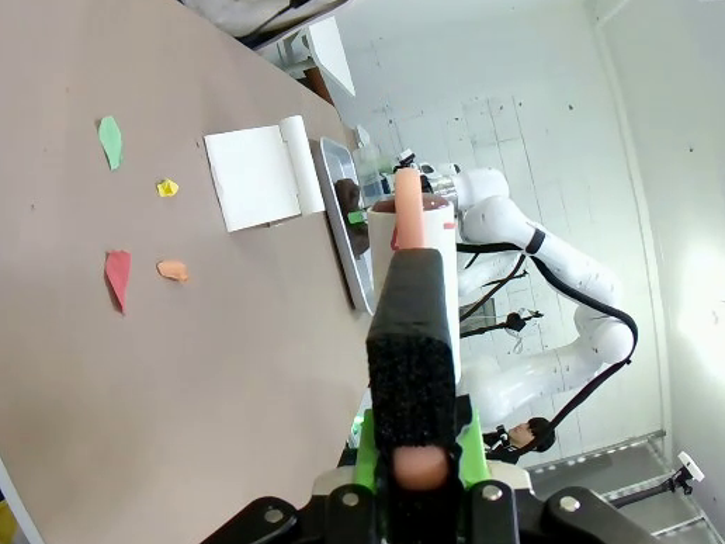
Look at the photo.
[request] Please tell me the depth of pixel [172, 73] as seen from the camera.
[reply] ~44.9 cm.
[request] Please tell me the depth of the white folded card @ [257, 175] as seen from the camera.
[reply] ~52.1 cm.
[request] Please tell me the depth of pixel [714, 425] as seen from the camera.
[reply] ~278.0 cm.
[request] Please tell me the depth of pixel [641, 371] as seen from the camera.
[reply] ~382.7 cm.
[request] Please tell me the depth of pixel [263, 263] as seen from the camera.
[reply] ~58.5 cm.
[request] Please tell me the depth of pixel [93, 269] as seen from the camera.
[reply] ~29.4 cm.
